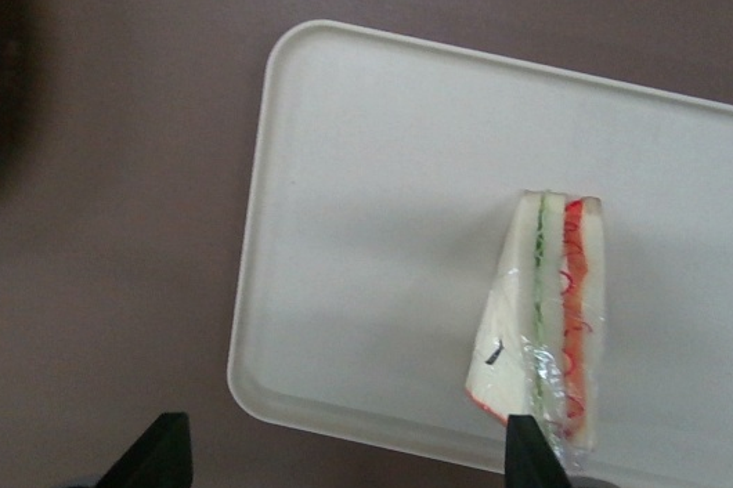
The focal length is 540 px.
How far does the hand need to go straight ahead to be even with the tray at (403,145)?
Around 177 millimetres
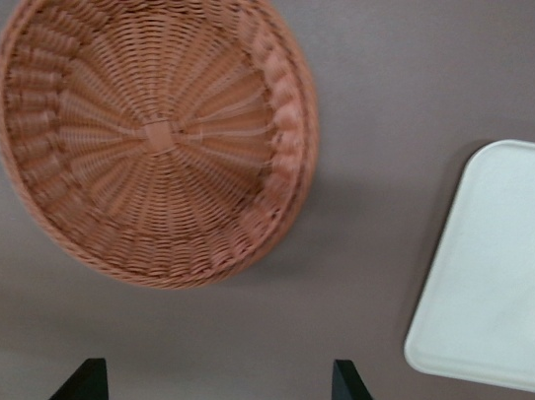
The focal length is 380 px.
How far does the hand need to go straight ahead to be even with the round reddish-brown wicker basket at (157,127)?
Around 231 millimetres
